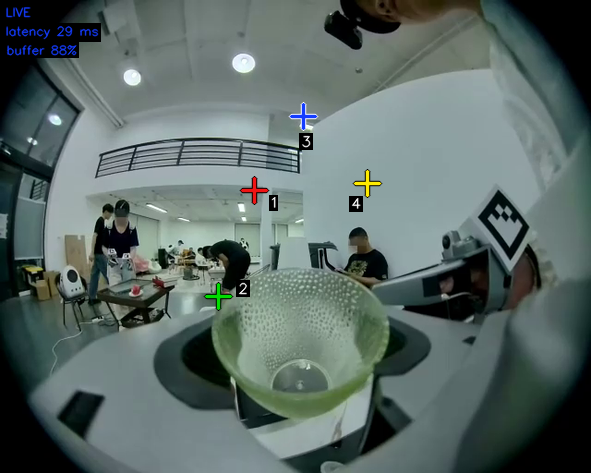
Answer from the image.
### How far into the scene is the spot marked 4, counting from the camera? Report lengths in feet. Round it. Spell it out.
Five feet

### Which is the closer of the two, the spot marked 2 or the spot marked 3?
The spot marked 2

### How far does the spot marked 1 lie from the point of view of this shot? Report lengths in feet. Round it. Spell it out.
Eleven feet

